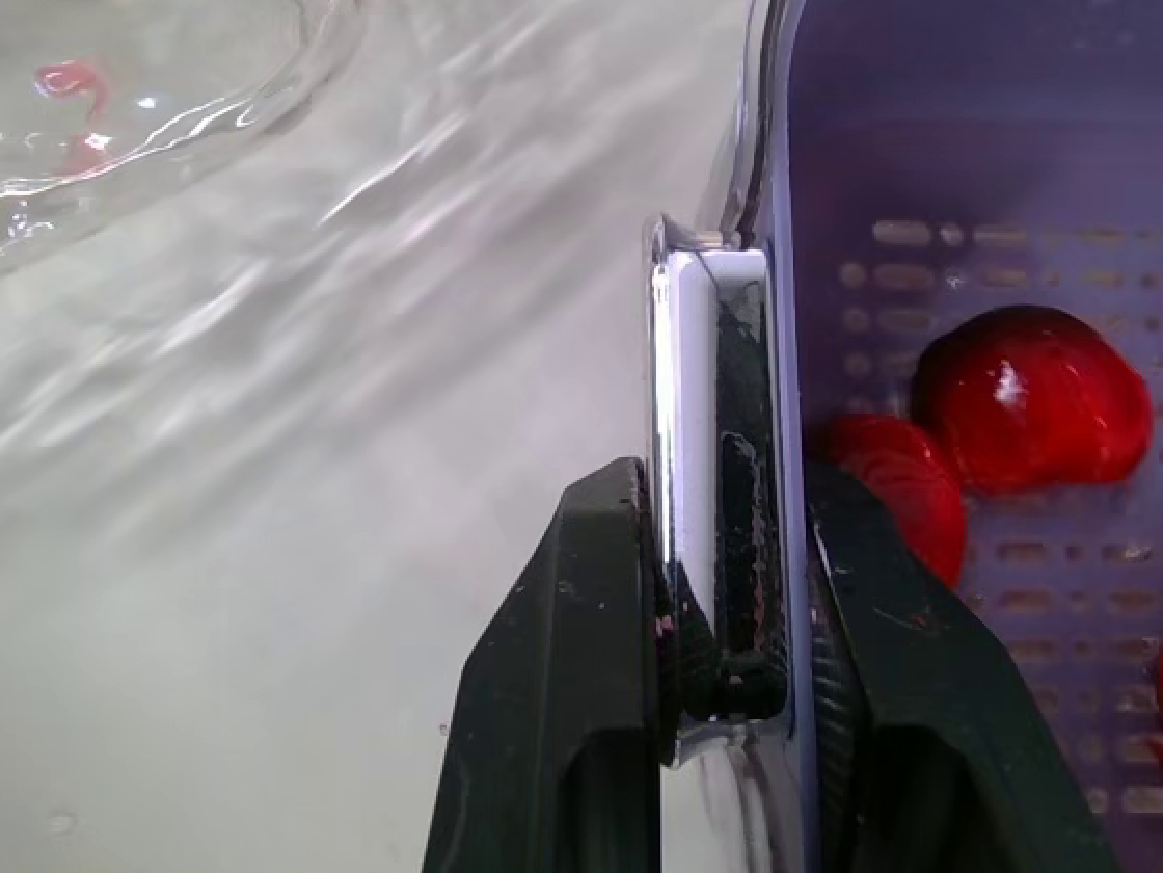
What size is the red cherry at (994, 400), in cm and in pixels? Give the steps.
True span: about 3.5 cm
Opposite edges: (912, 408), (1145, 386)
Apparent span = sqrt((1145 - 912)^2 + (408 - 386)^2) = 234 px
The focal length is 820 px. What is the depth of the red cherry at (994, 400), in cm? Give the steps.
Depth = focal length * true span / apparent span = 820 * 3.5 / 234 = 12.3 cm
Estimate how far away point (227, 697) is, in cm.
13.5
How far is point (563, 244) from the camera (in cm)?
15.0
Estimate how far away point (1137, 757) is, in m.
0.125
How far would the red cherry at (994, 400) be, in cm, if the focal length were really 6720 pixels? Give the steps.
Depth = focal length * true span / apparent span = 6720 * 3.5 / 234 = 100.5 cm
